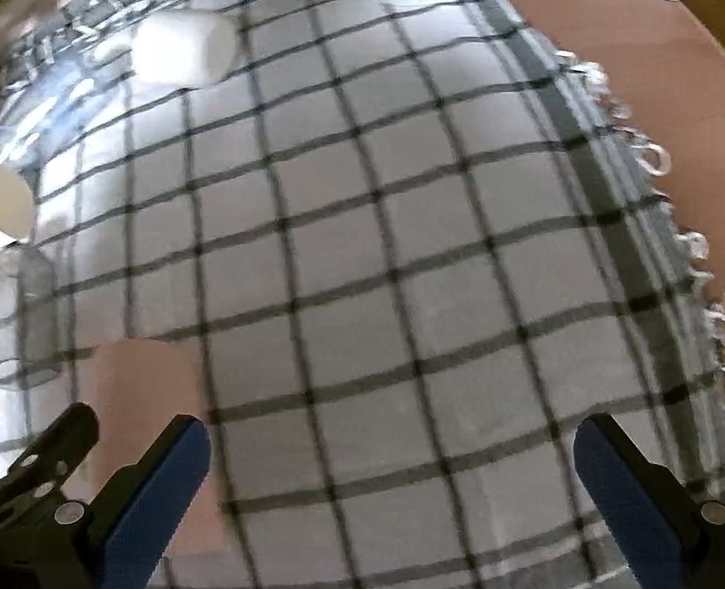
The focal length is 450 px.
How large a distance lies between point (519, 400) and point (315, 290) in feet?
0.418

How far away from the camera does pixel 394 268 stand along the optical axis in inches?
9.86

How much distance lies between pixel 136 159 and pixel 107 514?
0.319 m

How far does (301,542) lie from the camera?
0.213 m

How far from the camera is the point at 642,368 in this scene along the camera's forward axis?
208mm

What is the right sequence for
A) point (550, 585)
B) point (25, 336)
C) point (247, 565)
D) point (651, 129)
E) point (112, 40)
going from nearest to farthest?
point (550, 585), point (247, 565), point (651, 129), point (25, 336), point (112, 40)

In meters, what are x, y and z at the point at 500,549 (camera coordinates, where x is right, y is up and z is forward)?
(0.069, -0.131, 0.195)

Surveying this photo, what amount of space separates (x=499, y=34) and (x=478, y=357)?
247 mm

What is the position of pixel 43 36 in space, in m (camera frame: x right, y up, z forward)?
(-0.396, 0.310, 0.374)

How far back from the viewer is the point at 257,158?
0.958 ft

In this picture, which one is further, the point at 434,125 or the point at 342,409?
the point at 434,125

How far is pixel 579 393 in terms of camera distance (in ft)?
0.695

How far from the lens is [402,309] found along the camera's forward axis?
24.3 centimetres

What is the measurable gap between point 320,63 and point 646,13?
308mm

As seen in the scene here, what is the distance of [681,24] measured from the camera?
0.284 m

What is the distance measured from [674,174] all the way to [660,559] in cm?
27.5

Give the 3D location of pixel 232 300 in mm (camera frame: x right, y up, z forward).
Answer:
(-78, -4, 262)

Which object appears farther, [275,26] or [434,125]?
[275,26]

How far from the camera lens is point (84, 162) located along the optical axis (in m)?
0.329

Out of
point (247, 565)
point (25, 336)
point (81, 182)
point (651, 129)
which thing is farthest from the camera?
point (81, 182)

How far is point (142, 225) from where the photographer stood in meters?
0.292

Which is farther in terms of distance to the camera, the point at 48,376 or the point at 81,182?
the point at 81,182

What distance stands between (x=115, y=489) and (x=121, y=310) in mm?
234
